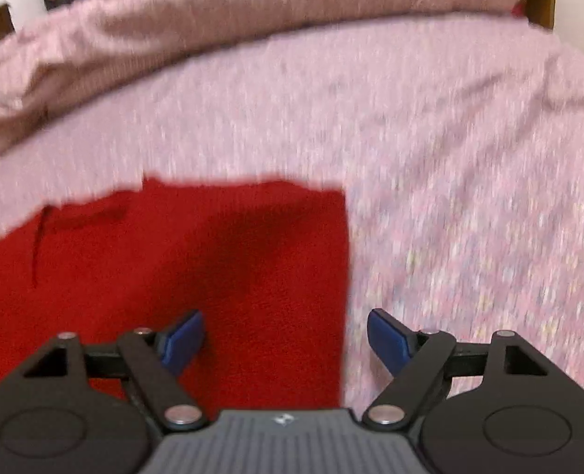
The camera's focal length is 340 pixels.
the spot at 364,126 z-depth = 29 cm
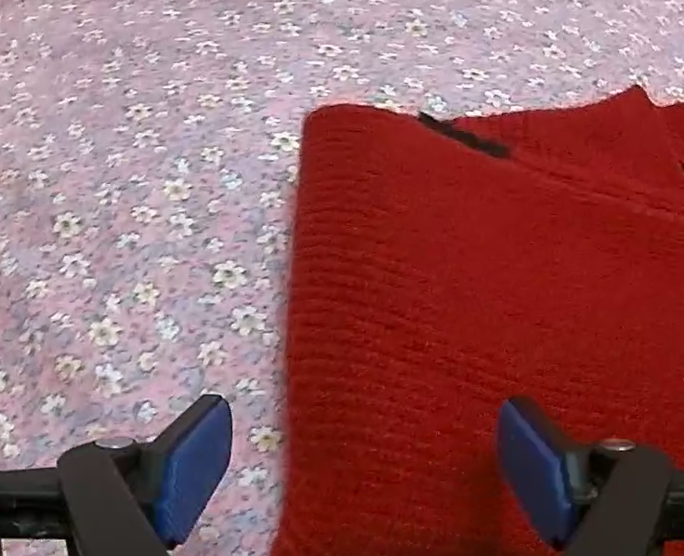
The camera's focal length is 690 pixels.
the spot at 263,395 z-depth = 22 cm
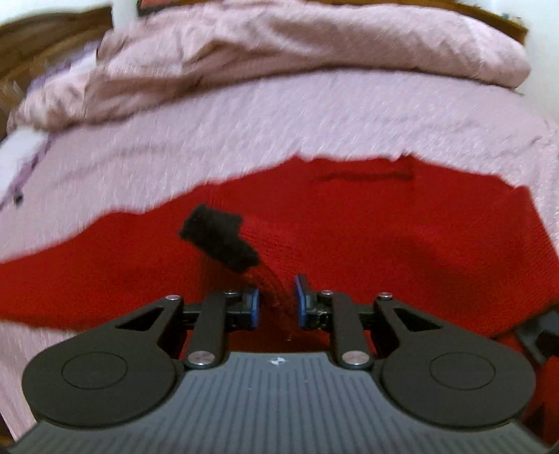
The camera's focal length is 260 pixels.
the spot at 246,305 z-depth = 10 cm
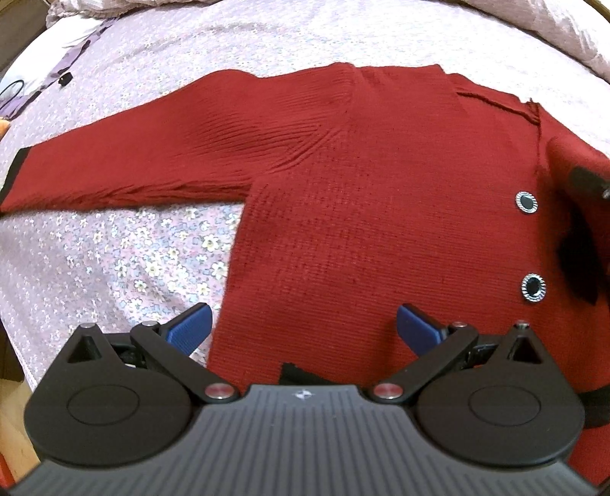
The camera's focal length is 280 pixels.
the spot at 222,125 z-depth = 21 cm
